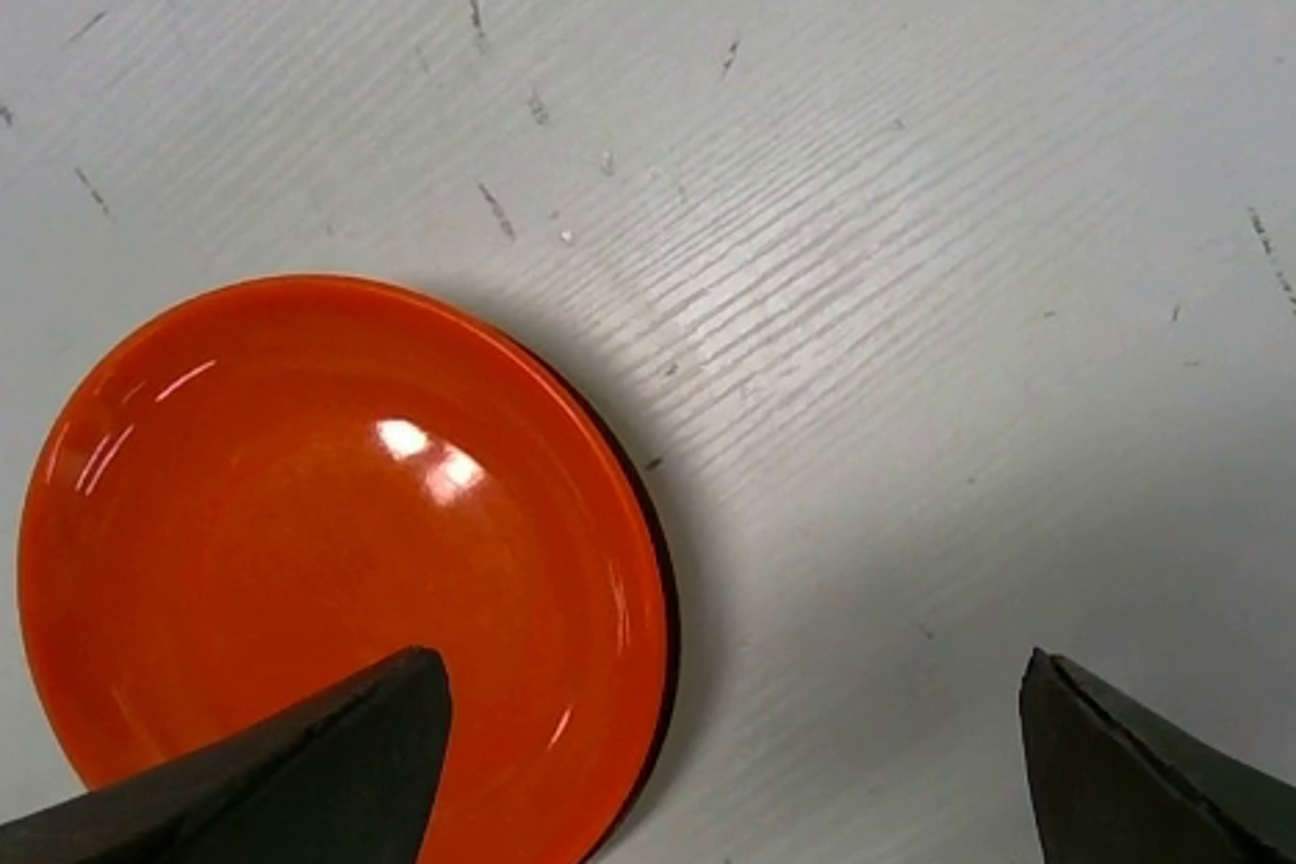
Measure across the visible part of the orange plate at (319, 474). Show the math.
True span ≈ 15.0 cm
Opposite edges: (48, 437), (655, 735)
Span in pixels = √((655 - 48)² + (735 - 437)²) = 676 px
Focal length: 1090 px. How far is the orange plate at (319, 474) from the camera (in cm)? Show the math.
Distance from the camera = focal length · true span / span in pixels = 1090 · 15.0 / 676 = 24.2 cm
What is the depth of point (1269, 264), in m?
0.229
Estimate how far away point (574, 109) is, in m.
0.245
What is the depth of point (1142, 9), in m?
0.225
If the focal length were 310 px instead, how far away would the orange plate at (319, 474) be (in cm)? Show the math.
Distance from the camera = focal length · true span / span in pixels = 310 · 15.0 / 676 = 6.9 cm
